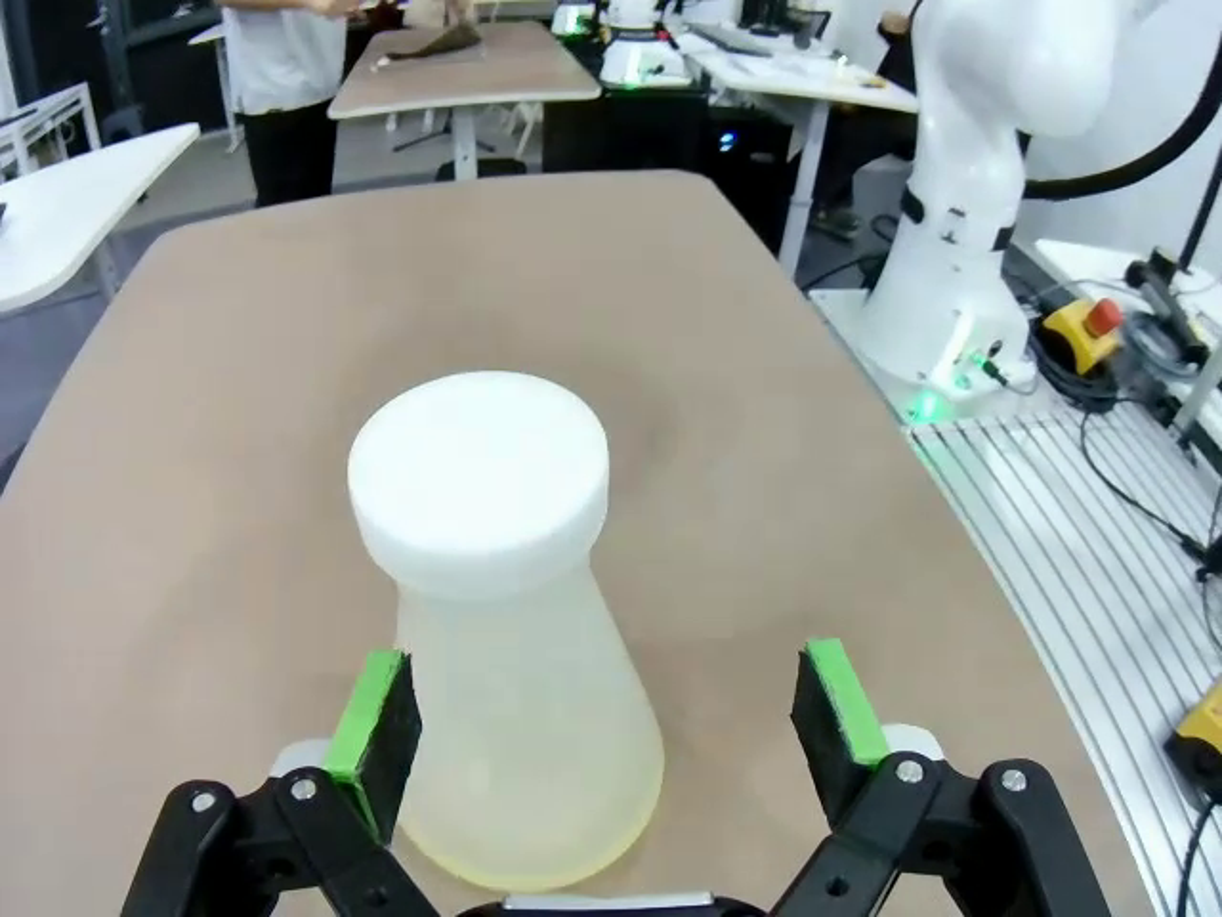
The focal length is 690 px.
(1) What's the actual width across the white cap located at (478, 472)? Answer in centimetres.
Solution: 4.7 cm
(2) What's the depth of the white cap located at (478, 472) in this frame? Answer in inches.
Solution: 4.9 in
